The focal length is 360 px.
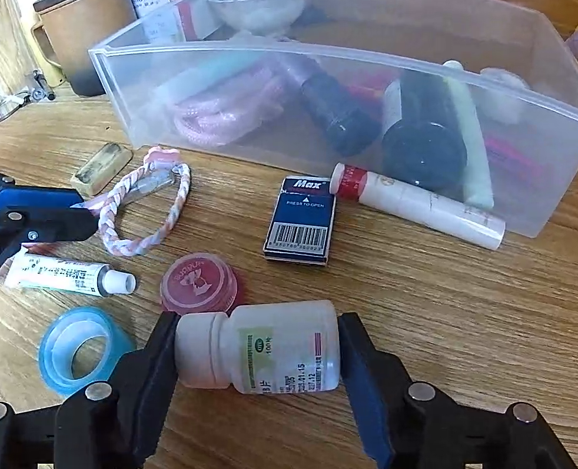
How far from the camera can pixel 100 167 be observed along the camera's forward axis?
0.667ft

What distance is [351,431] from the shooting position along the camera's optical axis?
0.359 ft

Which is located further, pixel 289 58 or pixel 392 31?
pixel 392 31

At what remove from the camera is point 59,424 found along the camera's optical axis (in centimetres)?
5.7

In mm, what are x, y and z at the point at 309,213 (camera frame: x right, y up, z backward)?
(9, 9, -164)

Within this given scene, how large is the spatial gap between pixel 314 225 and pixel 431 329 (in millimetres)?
67

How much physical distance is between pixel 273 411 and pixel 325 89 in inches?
4.95

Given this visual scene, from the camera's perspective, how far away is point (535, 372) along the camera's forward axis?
0.111 metres

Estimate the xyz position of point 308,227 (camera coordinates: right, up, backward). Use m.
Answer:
(0.009, 0.003, -0.159)

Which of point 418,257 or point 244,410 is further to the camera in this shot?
point 418,257

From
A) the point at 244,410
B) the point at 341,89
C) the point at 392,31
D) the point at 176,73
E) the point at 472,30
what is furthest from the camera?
the point at 392,31

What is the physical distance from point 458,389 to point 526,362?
3.3cm

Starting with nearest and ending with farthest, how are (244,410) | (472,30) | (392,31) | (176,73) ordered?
(244,410) < (176,73) < (472,30) < (392,31)

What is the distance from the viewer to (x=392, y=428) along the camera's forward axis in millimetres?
68

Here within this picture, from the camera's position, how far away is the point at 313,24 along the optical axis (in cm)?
26.4

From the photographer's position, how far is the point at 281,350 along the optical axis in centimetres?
9.8

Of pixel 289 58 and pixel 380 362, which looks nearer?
pixel 380 362

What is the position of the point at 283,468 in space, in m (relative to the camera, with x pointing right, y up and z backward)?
(0.000, -0.078, -0.103)

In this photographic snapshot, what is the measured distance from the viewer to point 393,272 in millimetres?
149

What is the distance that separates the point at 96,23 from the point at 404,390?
1.103ft

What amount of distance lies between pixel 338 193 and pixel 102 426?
0.132 meters

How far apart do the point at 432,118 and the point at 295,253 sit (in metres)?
0.079

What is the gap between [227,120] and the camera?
181mm
